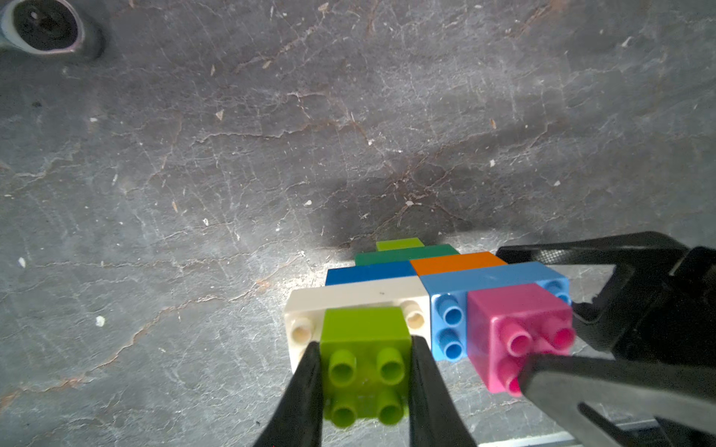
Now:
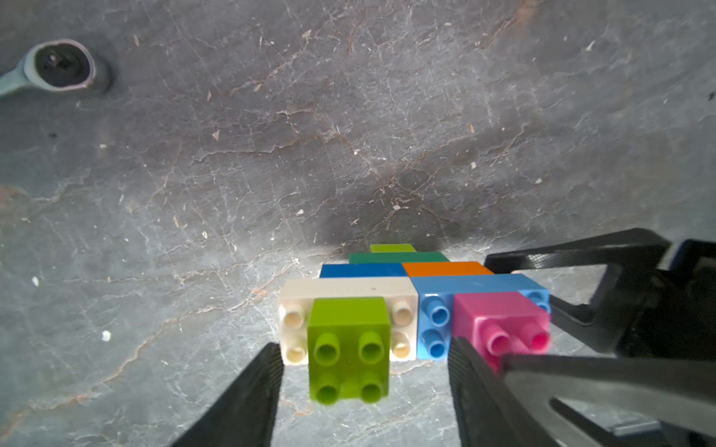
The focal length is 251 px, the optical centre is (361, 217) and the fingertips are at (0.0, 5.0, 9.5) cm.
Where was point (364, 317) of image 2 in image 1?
[381, 331]
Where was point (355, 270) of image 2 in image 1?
[363, 273]
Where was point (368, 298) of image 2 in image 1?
[381, 308]
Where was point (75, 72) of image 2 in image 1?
[61, 34]
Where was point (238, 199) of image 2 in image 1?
[242, 186]
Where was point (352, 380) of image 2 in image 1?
[370, 401]
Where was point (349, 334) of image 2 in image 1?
[365, 351]
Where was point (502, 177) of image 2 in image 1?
[521, 177]
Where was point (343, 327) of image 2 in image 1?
[359, 344]
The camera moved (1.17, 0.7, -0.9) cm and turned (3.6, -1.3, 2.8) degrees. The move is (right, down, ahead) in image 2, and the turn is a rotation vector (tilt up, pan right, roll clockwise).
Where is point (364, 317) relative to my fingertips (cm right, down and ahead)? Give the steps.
Same point in image 1: (381, 331)
Lens distortion: small
With the camera's turn undone = (381, 331) rotated by (-3.6, 1.3, -2.8) degrees = (394, 350)
Parallax in y = 350 - 317 = 33 px
Pixels from centre = 350 - 217 = 133 px
Depth = (focal length × move down - pixels from centre × move ahead) / parallax = (251 × 0.7 - 133 × (-0.9)) / 33 = (175.7 - (-119.7)) / 33 = 295.4 / 33 = 9.0 cm
Right of the camera ≈ 0.1 cm
Down from the camera ≈ 3.4 cm
Offset = (right, down, depth) - fingertips = (0.1, 3.4, 9.0) - (0.0, 5.0, 9.5) = (0.1, -1.6, -0.5) cm
Between the fingers? maybe
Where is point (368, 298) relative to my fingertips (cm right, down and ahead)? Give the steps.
Same point in image 1: (381, 308)
Lens distortion: small
With the camera's turn undone = (381, 308) rotated by (-3.6, 1.3, -2.8) degrees = (392, 325)
Parallax in y = 325 - 298 = 27 px
Pixels from centre = 325 - 217 = 108 px
Depth = (focal length × move down - pixels from centre × move ahead) / parallax = (251 × 0.7 - 108 × (-0.9)) / 27 = (175.7 - (-97.2)) / 27 = 272.9 / 27 = 10.1 cm
Right of the camera ≈ 0.3 cm
Down from the camera ≈ 3.1 cm
Offset = (right, down, depth) - fingertips = (0.3, 3.1, 10.1) - (0.0, 5.0, 9.5) = (0.3, -1.9, 0.6) cm
Between the fingers? maybe
